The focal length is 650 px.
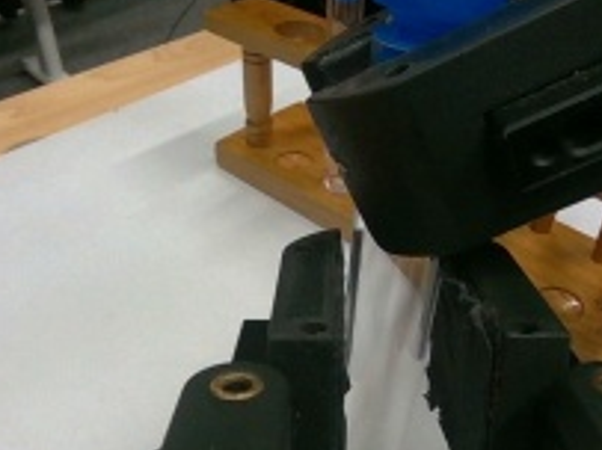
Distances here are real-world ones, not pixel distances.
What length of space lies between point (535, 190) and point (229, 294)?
21.7cm

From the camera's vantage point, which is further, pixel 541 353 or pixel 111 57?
pixel 111 57

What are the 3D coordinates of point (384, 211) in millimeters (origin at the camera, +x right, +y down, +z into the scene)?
(10, -2, 78)

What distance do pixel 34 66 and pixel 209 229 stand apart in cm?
167.4

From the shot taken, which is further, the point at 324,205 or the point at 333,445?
the point at 324,205

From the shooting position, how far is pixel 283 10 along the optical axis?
311 millimetres

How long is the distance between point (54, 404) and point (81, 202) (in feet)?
0.409

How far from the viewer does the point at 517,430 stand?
0.072 m

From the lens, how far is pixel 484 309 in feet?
0.249

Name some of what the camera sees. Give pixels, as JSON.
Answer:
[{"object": "glass", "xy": [384, 353]}]

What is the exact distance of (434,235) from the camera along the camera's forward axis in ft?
0.253

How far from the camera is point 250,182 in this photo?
0.344 meters

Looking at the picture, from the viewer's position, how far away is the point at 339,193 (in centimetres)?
31.6

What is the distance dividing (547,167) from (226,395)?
0.140 ft

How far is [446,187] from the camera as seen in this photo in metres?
0.074

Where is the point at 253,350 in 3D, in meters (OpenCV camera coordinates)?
(-0.006, 0.017, 0.086)

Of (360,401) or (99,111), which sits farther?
(99,111)

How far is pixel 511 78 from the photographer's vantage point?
6.9 cm
